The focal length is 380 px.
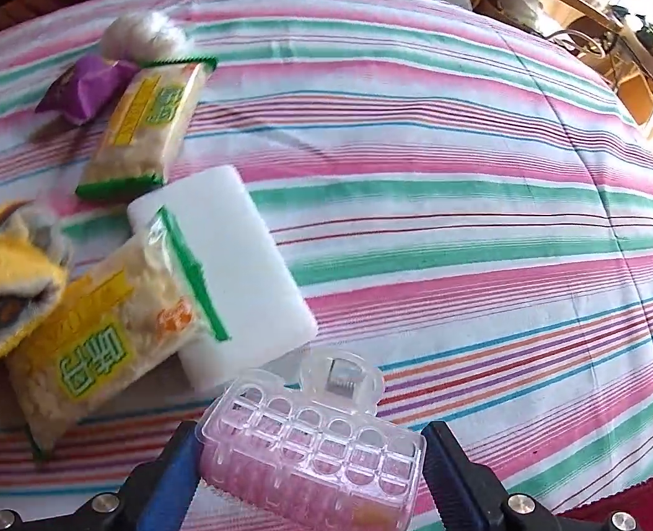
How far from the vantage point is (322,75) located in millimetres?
256

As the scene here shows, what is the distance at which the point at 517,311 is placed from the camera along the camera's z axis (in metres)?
0.209

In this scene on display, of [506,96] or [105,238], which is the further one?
[506,96]

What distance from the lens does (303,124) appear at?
0.232 meters

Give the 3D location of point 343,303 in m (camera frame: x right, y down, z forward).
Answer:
(0.008, 0.019, 0.188)

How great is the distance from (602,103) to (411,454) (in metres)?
0.515

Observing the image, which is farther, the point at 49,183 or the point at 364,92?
the point at 364,92

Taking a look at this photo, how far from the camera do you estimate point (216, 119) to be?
0.729ft

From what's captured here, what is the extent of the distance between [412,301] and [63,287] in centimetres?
16.7

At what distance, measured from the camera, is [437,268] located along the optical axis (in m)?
0.208

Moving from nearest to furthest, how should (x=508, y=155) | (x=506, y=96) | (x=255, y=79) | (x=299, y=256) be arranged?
(x=299, y=256)
(x=255, y=79)
(x=508, y=155)
(x=506, y=96)

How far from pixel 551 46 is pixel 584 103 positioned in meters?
0.122

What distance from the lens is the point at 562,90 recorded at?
1.131ft

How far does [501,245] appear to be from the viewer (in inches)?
8.91

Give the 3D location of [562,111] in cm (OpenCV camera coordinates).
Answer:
(24.6, -17.2, 32.3)

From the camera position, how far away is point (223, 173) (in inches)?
7.33

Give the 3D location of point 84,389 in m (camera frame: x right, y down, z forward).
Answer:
(-0.098, 0.047, 0.126)

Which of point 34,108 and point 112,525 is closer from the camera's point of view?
point 112,525

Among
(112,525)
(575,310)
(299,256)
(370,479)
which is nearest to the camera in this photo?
(112,525)

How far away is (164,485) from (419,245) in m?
0.177

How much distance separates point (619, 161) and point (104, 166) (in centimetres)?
47.2

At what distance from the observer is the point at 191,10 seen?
26.9 centimetres

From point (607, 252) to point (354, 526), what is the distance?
0.295 metres
